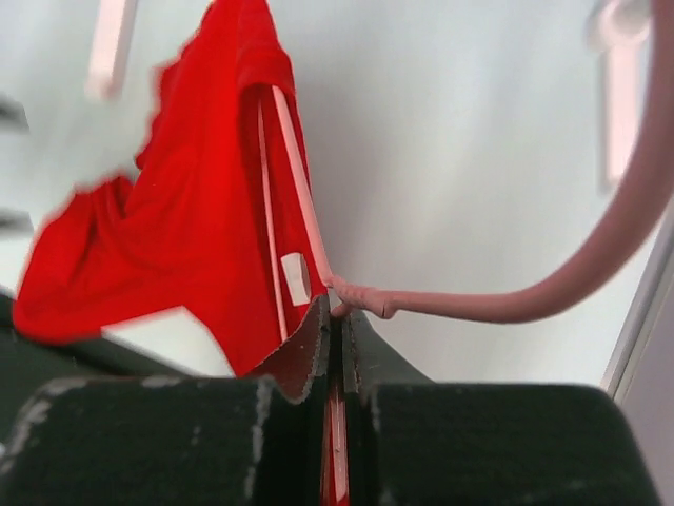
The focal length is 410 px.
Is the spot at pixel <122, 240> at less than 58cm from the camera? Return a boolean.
true

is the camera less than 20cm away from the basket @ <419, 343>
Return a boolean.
I don't see any basket in this image.

